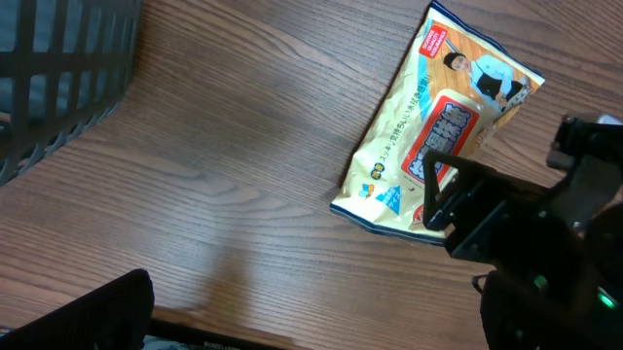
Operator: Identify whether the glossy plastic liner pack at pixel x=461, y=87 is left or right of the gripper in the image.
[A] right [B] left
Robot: [A] right
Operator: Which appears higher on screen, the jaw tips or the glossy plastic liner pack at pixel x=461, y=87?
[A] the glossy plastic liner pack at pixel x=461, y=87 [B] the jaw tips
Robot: [A] the glossy plastic liner pack at pixel x=461, y=87
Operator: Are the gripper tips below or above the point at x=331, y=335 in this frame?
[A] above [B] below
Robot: [A] above
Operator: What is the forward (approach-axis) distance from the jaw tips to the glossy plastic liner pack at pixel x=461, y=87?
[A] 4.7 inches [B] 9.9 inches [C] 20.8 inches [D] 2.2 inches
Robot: [B] 9.9 inches
